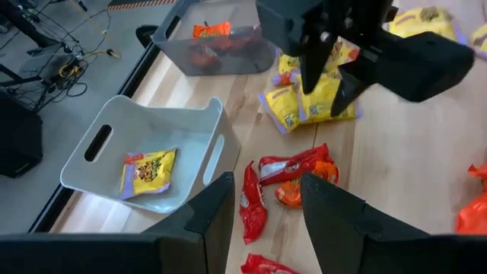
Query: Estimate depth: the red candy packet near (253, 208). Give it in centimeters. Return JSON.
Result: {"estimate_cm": 26.5}
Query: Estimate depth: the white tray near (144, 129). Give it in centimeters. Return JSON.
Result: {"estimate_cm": 39.0}
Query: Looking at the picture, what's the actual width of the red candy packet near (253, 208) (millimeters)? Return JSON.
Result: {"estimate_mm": 26}
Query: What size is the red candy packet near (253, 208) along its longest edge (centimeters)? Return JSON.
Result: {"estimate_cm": 7.6}
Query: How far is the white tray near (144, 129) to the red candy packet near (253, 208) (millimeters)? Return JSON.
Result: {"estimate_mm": 227}
